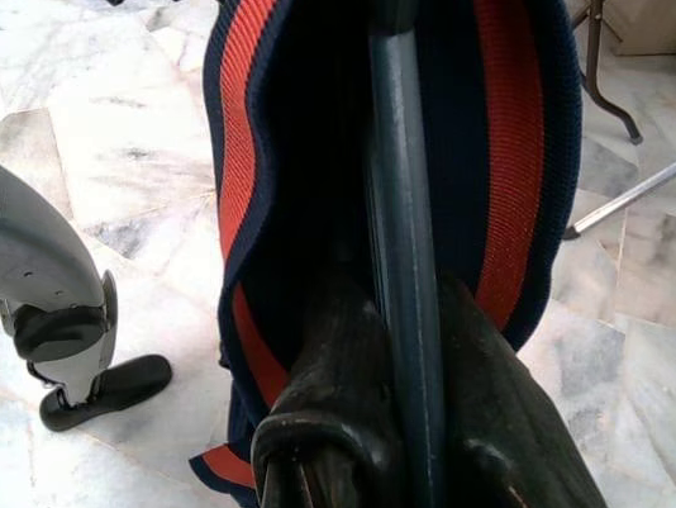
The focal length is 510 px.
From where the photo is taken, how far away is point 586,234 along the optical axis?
3.557ft

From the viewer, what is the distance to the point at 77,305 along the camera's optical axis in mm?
436

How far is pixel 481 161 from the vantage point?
0.096 m

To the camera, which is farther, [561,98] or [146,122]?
[146,122]

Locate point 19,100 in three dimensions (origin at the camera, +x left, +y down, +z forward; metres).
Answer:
(0.692, -0.333, 1.097)

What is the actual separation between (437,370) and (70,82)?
1.306 m

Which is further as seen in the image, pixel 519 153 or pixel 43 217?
pixel 43 217

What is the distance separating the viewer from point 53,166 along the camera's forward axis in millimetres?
1011

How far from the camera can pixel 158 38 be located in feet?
4.142

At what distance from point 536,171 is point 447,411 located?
0.051 meters

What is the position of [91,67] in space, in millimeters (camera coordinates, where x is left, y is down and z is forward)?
(574, -434, 1178)

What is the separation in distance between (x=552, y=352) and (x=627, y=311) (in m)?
0.199

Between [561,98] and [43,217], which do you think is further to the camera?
[43,217]

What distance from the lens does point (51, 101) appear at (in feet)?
3.625

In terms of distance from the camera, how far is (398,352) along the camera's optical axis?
0.064 meters

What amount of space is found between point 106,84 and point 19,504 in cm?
86.6

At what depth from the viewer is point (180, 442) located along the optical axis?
2.501 feet
